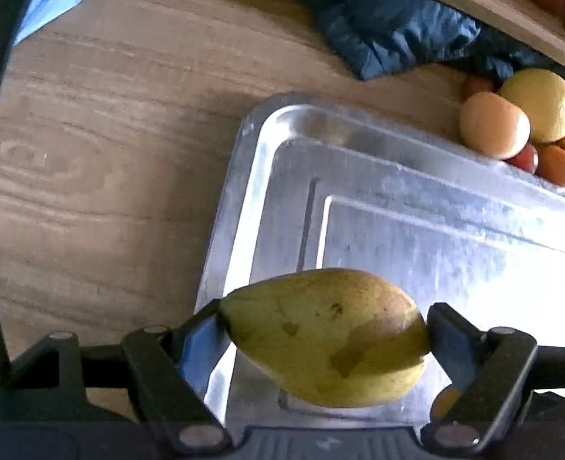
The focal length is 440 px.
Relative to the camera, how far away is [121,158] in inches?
8.03

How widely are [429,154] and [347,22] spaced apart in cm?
10.5

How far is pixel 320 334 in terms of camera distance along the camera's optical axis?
12.4 centimetres

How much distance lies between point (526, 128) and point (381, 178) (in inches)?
4.29

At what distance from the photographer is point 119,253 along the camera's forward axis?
0.187 meters

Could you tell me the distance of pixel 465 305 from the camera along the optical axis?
0.224 meters

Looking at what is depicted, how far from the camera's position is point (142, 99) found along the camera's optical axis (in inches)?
8.63

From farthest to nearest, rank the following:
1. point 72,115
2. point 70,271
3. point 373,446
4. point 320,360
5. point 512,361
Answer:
point 72,115, point 70,271, point 320,360, point 512,361, point 373,446

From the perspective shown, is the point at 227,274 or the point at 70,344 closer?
the point at 70,344

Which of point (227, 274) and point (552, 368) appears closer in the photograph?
point (552, 368)

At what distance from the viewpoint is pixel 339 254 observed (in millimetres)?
215

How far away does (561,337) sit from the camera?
0.764 feet

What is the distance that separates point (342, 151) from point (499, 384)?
0.180m

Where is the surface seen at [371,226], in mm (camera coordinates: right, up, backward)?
(47, 2, -225)

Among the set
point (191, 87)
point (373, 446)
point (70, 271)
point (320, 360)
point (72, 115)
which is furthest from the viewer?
point (191, 87)

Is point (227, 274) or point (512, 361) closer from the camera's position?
point (512, 361)

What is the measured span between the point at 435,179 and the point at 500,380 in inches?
7.50

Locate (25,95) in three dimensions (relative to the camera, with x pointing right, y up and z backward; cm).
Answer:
(-14.4, 7.1, -20.0)

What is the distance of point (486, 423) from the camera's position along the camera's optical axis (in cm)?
6.1

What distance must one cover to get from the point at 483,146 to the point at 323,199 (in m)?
0.115

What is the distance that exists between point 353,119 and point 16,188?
0.594 feet

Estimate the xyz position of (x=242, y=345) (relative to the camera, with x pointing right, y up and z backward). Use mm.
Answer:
(-13, -37, -136)

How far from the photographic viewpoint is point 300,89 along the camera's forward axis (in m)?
0.250
